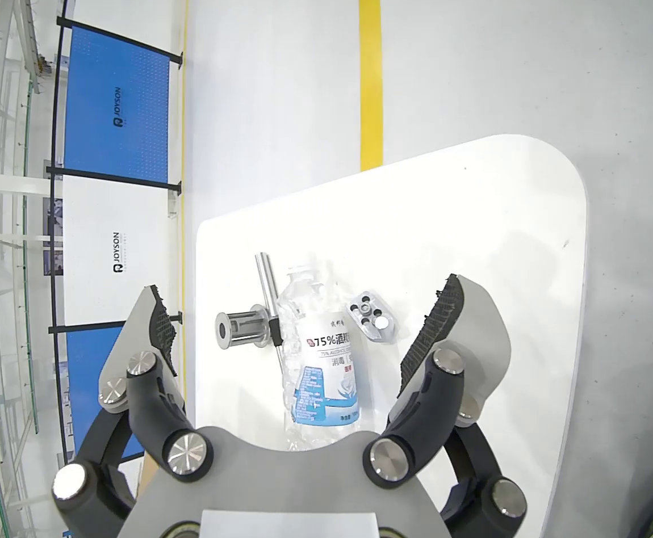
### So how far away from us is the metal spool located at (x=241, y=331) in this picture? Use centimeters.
32.2cm

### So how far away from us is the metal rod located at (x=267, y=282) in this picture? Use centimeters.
34.4cm

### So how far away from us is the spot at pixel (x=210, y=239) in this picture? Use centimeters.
52.3cm

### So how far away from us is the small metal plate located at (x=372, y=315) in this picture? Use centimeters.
23.5cm

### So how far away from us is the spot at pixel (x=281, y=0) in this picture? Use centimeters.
140.9cm

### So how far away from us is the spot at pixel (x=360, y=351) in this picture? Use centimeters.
25.0cm

